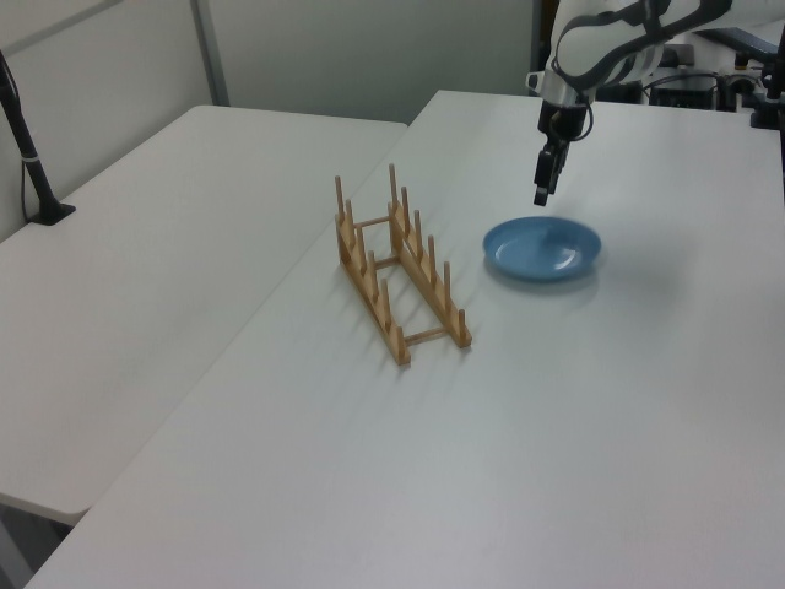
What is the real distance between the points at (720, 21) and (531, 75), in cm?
37.0
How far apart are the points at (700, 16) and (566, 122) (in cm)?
30.6
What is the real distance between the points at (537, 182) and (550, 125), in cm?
9.4
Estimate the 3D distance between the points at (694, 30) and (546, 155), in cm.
31.4
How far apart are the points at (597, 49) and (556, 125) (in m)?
0.20
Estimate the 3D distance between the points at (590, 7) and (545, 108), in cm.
17.1
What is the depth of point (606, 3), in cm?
113.3
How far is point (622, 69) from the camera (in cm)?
108.3
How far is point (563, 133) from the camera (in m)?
1.24
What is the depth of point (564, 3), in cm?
116.2
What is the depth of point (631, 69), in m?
1.10
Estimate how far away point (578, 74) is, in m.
1.07
